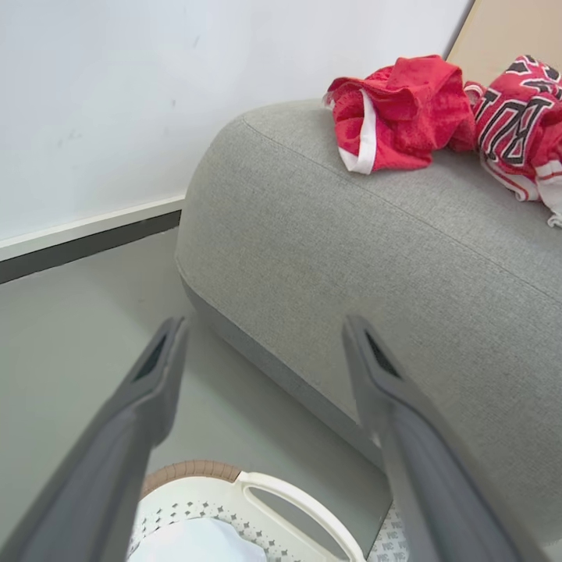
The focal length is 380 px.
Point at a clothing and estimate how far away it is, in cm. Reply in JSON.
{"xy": [403, 109], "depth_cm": 33.7}
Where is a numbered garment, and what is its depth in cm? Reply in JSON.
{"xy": [525, 124], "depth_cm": 32.4}
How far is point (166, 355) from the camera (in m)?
0.088
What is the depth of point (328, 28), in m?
0.796
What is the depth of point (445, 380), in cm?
33.7
